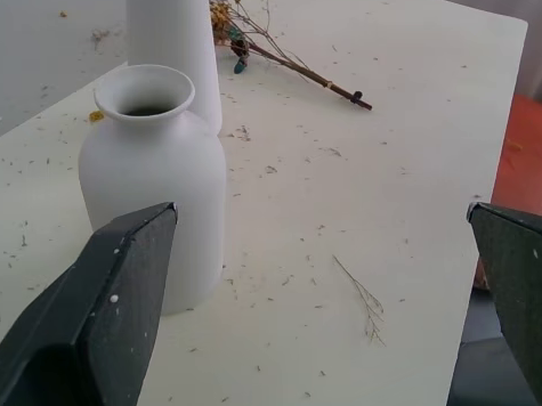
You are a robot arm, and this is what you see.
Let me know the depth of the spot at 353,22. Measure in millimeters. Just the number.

621

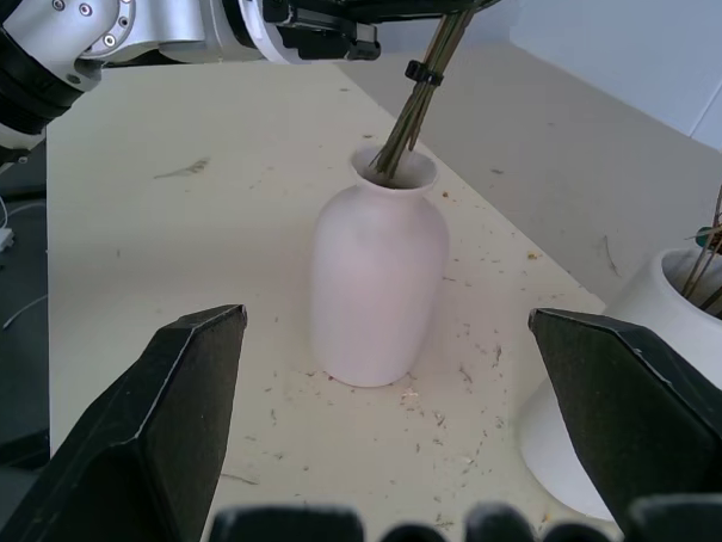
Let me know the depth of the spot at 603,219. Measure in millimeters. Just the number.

497

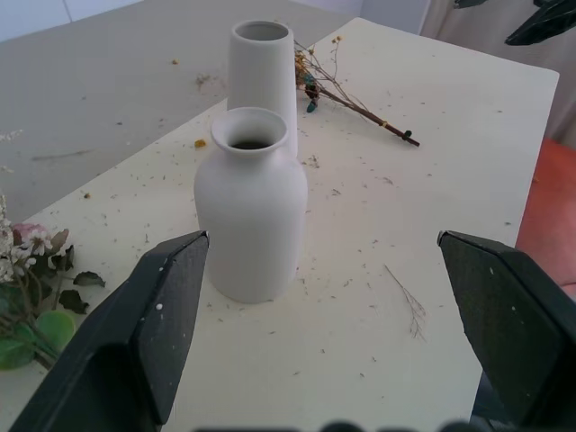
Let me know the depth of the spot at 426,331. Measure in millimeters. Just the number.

277

